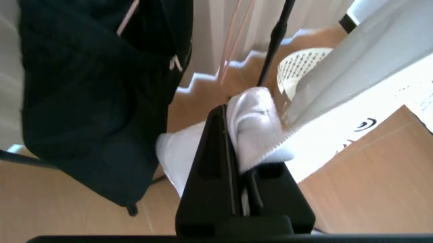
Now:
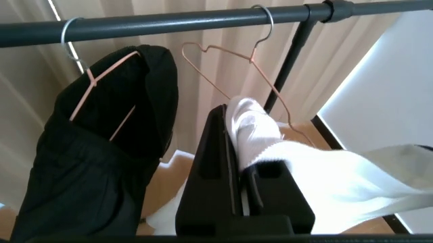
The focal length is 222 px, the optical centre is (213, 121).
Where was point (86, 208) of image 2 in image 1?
[97, 107]
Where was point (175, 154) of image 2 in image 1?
[194, 78]
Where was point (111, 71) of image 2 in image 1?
out of view
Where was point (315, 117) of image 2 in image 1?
[344, 16]
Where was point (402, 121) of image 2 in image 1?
out of view
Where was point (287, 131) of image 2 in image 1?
[311, 41]
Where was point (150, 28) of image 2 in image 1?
out of view
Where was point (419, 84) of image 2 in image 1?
out of view
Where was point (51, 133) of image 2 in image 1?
[24, 9]
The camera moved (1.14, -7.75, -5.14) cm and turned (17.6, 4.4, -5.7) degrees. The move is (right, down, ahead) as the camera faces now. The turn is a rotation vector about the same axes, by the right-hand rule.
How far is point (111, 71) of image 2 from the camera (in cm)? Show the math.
In image 1: out of view, so can't triangulate
Depth ≈ 35.5 cm
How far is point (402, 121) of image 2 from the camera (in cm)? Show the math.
In image 1: out of view, so can't triangulate
Depth ≈ 110.4 cm
